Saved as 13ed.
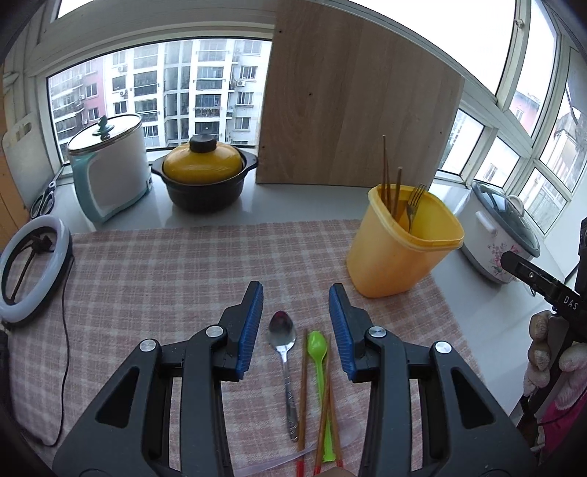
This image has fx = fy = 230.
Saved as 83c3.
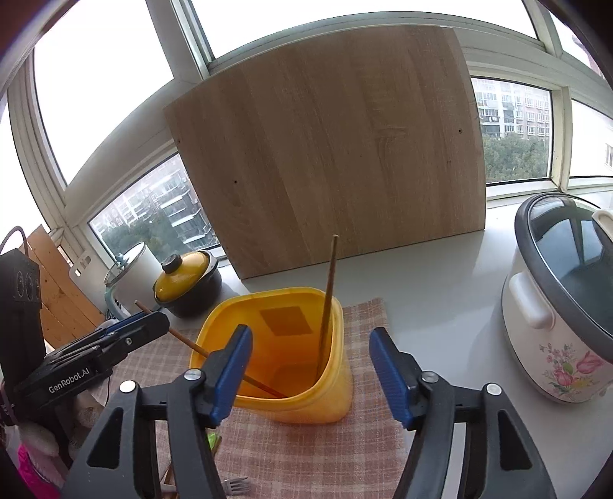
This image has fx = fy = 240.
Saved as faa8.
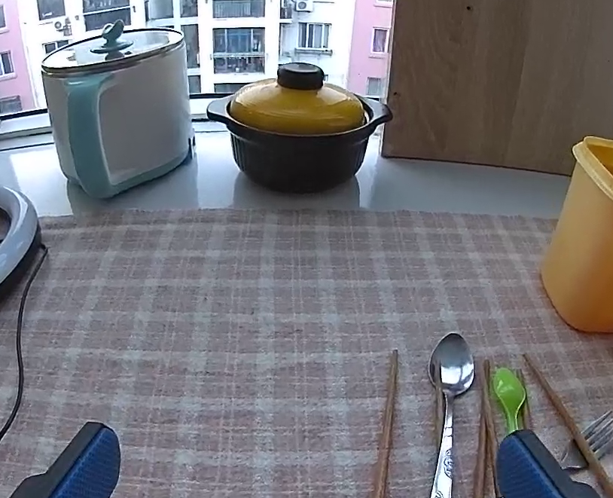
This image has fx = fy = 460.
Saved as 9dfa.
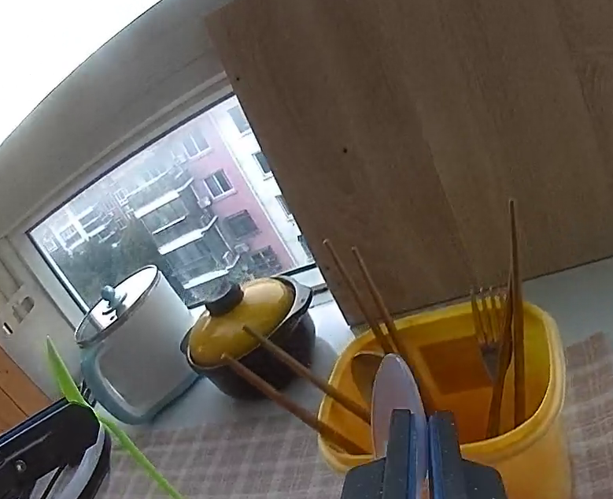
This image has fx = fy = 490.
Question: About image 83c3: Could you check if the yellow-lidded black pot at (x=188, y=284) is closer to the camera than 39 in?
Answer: yes

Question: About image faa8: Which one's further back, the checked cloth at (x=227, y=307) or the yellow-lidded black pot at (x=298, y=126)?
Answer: the yellow-lidded black pot

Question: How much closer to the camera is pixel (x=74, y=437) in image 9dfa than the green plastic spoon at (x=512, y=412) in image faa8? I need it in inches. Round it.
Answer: 5 in

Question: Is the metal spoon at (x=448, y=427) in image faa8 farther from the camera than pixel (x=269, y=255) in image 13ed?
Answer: no

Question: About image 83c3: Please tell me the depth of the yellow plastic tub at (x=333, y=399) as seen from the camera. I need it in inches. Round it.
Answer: 7 in

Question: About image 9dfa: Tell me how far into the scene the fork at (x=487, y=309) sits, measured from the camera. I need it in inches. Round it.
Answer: 11 in

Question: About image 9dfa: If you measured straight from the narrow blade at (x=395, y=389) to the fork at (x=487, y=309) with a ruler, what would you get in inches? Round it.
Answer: 7 in

